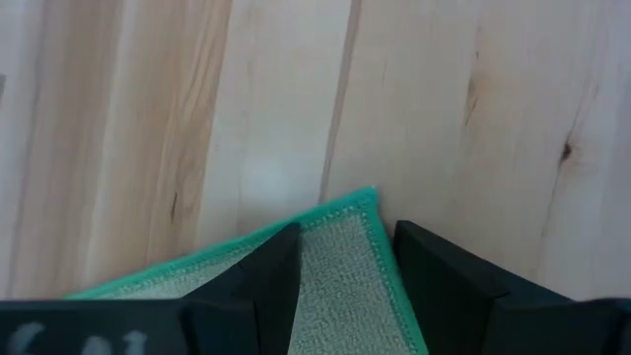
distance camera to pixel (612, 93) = 8.7 cm.
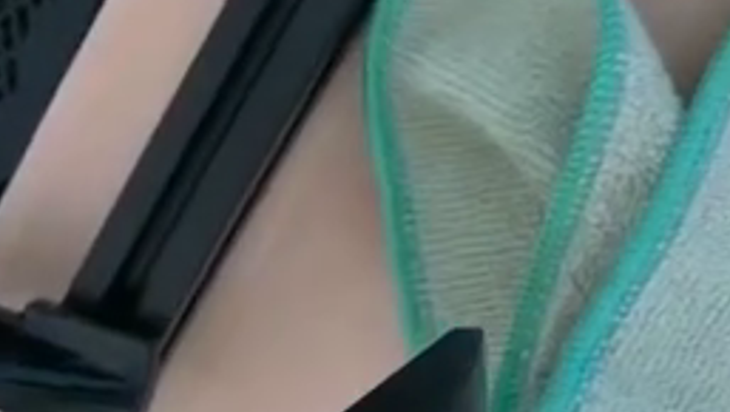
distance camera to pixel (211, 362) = 20.3 cm.
